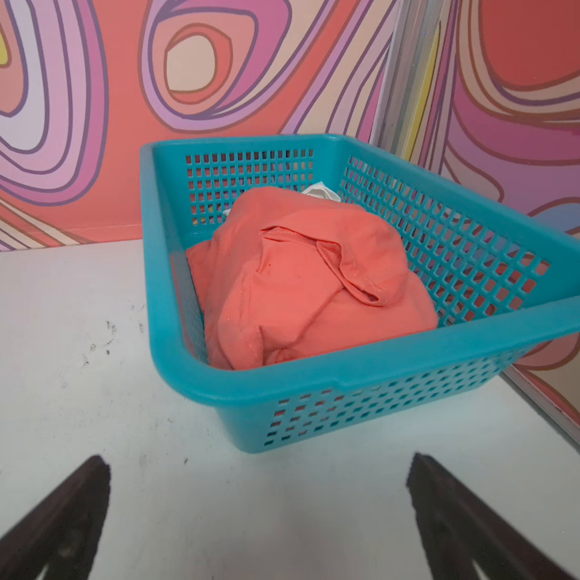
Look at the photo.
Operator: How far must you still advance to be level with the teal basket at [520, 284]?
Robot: 5.2 inches more.
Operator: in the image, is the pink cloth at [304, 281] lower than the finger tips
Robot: No.
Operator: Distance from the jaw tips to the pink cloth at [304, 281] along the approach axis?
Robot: It's 5.6 inches.
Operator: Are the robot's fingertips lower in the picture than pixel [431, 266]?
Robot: Yes.
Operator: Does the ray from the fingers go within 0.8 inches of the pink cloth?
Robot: No
